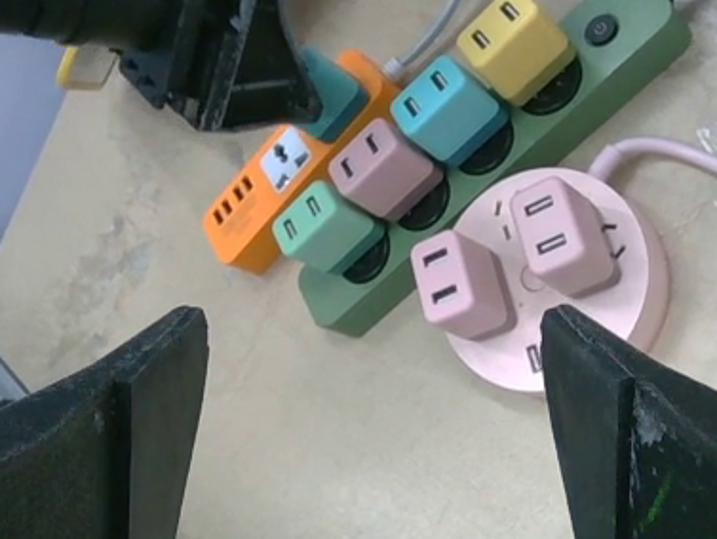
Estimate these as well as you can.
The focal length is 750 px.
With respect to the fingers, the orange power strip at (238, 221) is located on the left.
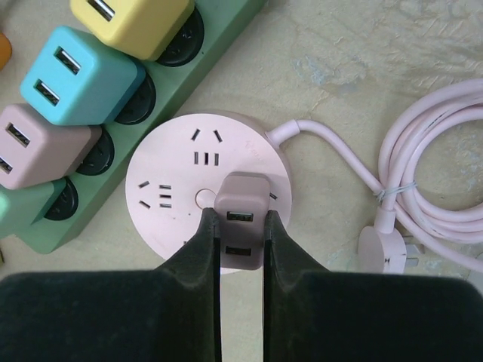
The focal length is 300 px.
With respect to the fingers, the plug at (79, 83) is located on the left.
